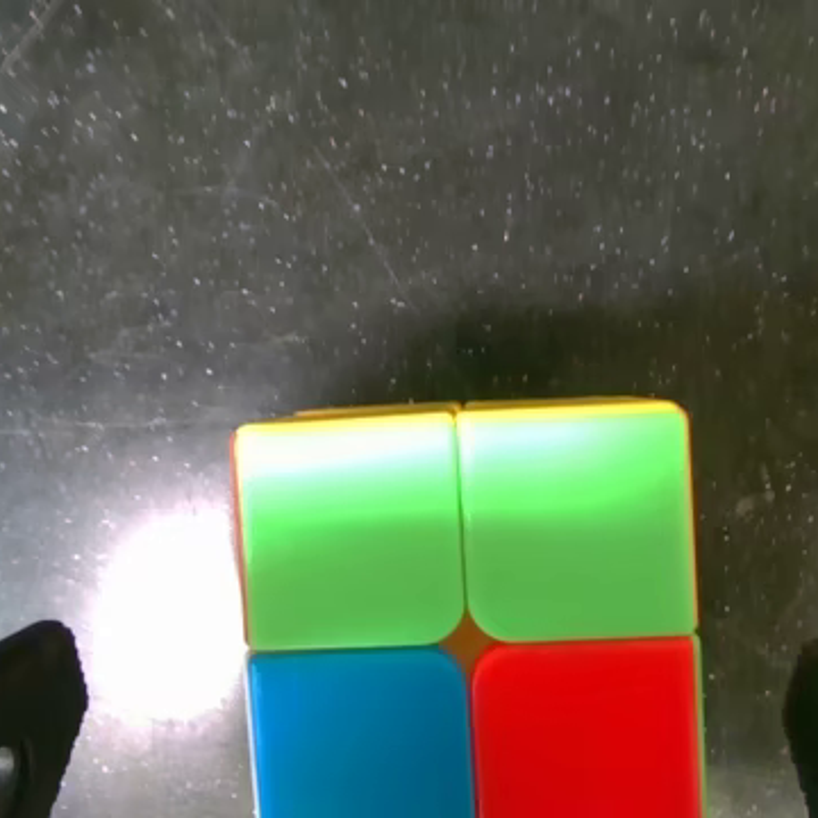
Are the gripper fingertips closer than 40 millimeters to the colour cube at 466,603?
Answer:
yes
